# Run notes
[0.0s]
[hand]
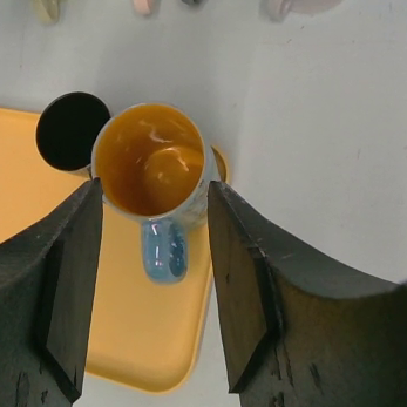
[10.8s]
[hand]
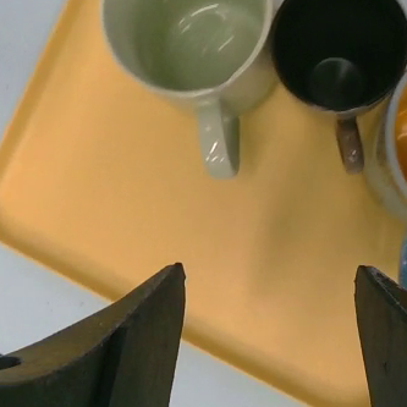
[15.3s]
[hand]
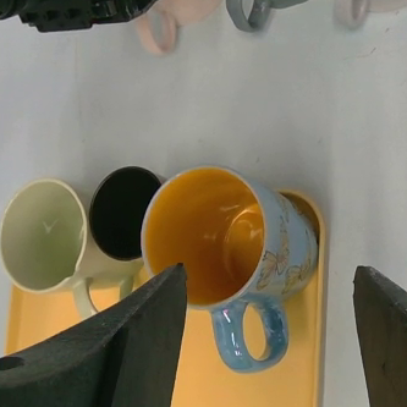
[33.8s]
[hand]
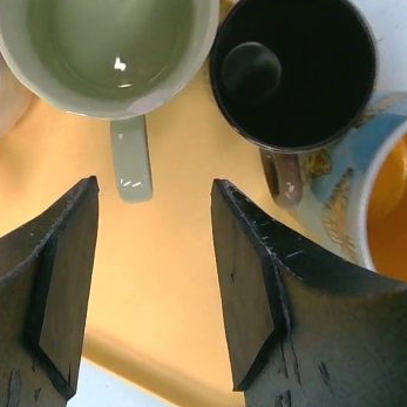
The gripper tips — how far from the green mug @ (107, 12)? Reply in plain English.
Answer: Estimated at 13.8 cm.
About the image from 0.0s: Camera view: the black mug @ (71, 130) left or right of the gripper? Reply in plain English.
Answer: I'm going with left.
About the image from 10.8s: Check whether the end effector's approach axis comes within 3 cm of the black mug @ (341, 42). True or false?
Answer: false
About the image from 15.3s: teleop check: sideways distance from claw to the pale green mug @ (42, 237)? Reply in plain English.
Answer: About 19.3 cm to the left, I think.
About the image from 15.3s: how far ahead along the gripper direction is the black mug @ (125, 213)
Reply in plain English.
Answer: That'd be 15.2 cm.
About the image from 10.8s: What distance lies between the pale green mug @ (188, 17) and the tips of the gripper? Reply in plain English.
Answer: About 22.7 cm straight-line.
